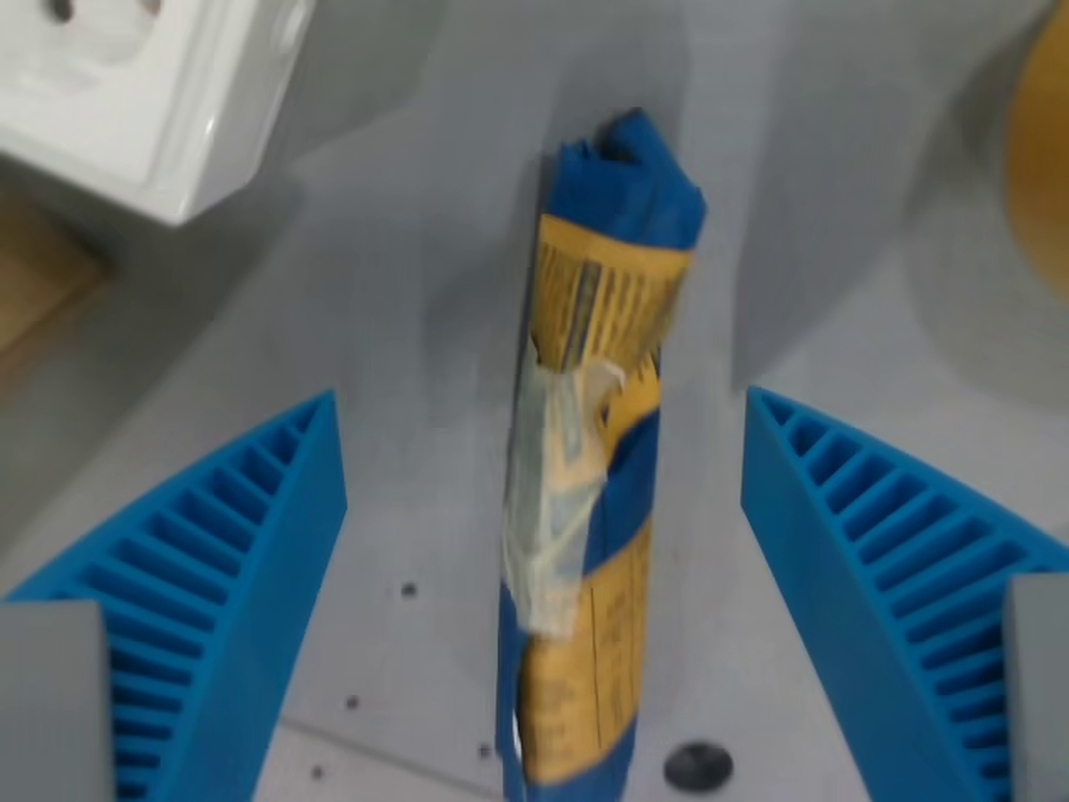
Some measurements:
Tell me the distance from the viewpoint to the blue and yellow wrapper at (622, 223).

169 mm

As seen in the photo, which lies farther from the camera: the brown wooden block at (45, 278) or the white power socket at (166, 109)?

the brown wooden block

